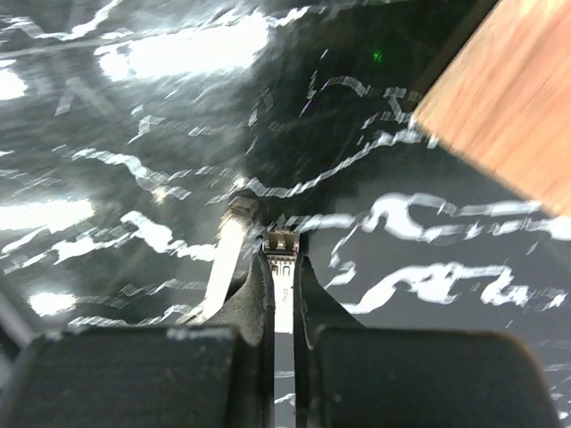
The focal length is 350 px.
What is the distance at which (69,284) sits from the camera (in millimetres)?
169

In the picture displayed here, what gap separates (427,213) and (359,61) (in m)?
0.066

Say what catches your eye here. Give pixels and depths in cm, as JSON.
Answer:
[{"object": "pale metallic strip", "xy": [227, 245], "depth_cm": 14.4}, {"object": "small silver plug", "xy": [282, 253], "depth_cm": 14.1}]

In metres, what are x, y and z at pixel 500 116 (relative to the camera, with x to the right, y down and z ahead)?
(0.065, -0.031, 0.107)

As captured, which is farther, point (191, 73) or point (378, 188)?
point (378, 188)

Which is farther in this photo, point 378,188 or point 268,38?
point 378,188

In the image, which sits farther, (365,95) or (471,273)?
(471,273)

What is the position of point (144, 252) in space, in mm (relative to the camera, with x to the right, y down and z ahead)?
(-65, 16, 156)

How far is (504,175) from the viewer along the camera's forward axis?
0.387 ft

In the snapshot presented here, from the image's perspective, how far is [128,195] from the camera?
14.0 centimetres

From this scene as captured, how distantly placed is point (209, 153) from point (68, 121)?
51mm

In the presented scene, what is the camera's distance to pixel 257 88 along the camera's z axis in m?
0.116

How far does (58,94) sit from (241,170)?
67 millimetres

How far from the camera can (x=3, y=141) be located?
129mm

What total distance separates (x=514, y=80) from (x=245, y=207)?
0.099 metres

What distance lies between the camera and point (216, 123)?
0.404 ft

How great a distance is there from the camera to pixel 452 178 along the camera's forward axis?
13.2 centimetres

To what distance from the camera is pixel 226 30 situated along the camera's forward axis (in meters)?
0.107
